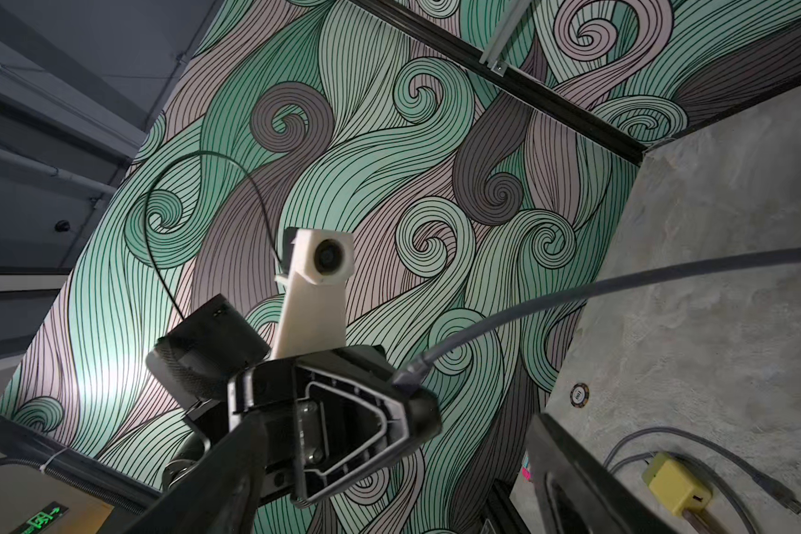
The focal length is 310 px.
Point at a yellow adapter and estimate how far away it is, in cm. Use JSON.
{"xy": [680, 492], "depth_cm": 32.5}
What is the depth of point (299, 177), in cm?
64.0
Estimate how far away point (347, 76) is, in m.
0.660
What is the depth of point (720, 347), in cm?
37.1
